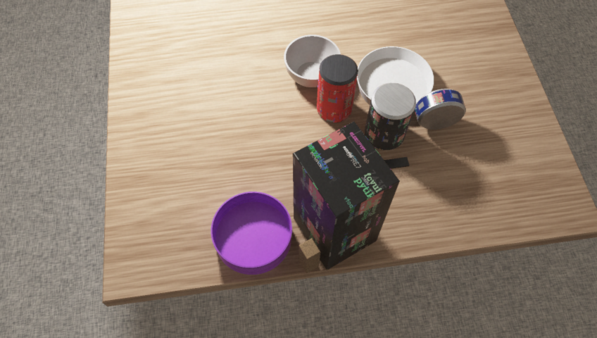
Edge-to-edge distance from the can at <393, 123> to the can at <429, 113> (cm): 1.8 cm
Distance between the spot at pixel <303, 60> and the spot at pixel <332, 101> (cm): 16.3 cm
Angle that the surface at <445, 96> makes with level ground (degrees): 2 degrees
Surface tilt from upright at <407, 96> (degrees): 90 degrees
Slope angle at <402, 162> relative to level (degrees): 2 degrees
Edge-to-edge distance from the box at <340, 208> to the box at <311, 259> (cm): 0.7 cm
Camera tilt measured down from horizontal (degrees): 62 degrees
